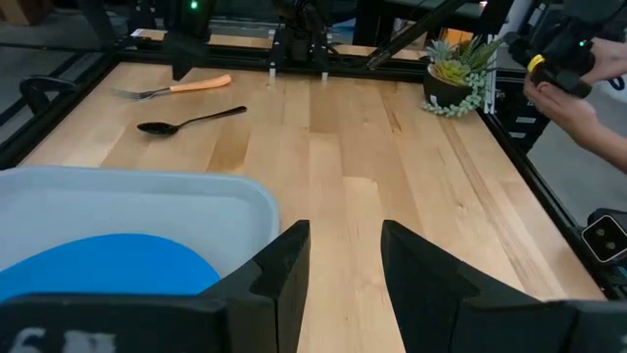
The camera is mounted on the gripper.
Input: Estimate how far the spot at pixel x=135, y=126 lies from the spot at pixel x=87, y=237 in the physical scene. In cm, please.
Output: about 23.8 centimeters
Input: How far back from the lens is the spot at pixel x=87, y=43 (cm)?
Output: about 285.7 centimeters
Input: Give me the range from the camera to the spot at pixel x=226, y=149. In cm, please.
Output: about 47.9 centimeters
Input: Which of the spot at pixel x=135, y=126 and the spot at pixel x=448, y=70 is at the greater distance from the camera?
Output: the spot at pixel x=448, y=70
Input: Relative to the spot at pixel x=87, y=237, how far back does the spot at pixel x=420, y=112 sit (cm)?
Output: about 29.8 centimeters
